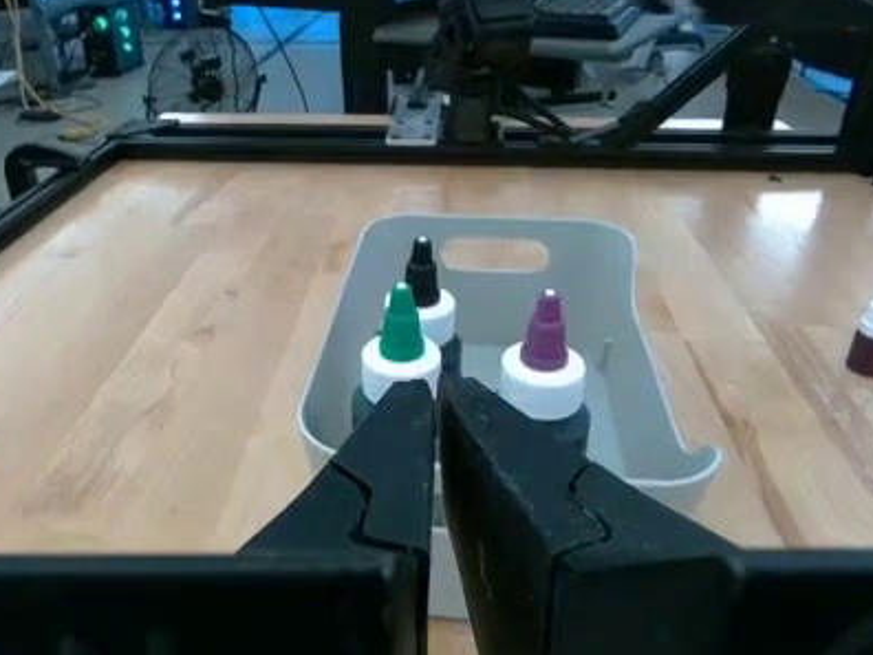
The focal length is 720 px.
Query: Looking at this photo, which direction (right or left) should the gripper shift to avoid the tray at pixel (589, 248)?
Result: left
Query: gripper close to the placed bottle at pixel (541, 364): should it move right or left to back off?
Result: left
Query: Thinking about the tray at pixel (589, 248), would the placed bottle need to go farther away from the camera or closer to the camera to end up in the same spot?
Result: farther
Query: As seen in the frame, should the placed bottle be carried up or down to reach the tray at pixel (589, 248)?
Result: up
